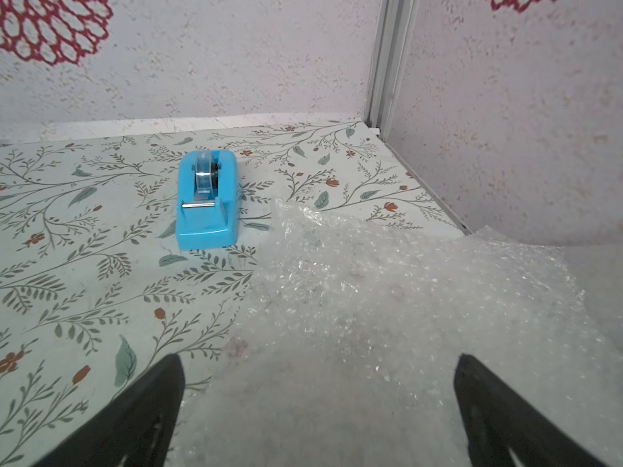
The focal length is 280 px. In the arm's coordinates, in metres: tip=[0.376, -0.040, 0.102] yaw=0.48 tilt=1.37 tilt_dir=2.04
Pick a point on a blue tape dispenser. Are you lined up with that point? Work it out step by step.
Blue tape dispenser: at (208, 207)
Going straight down, the gripper lands at: (316, 454)
Gap right in the image ≈ -0.093 m
Gap up in the image ≈ 0.141 m
Image right, in the arm's axes = (cos(yaw), sin(yaw)) = (cos(0.48), sin(0.48)) = (0.887, 0.462)
Image up, in the arm's axes = (-sin(yaw), cos(yaw)) = (-0.462, 0.887)
Move = gap right · image right + gap up · image up = -0.093 · (0.887, 0.462) + 0.141 · (-0.462, 0.887) = (-0.148, 0.082) m
New position = tip + move = (0.376, -0.040) + (-0.148, 0.082) = (0.228, 0.042) m
Length of the move = √((-0.148)² + 0.082²) = 0.169 m
Lined up (within 0.02 m)? 0.169 ≥ 0.02, so no
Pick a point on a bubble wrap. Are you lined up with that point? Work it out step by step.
Bubble wrap: at (369, 302)
Going straight down, the gripper lands at: (316, 454)
Gap right in the image ≈ 0.040 m
Gap up in the image ≈ 0.090 m
Image right, in the arm's axes = (cos(yaw), sin(yaw)) = (cos(0.48), sin(0.48)) = (0.887, 0.462)
Image up, in the arm's axes = (-sin(yaw), cos(yaw)) = (-0.462, 0.887)
Move = gap right · image right + gap up · image up = 0.040 · (0.887, 0.462) + 0.090 · (-0.462, 0.887) = (-0.006, 0.098) m
New position = tip + move = (0.376, -0.040) + (-0.006, 0.098) = (0.370, 0.058) m
Length of the move = √((-0.006)² + 0.098²) = 0.098 m
Lined up (within 0.02 m)? 0.098 ≥ 0.02, so no
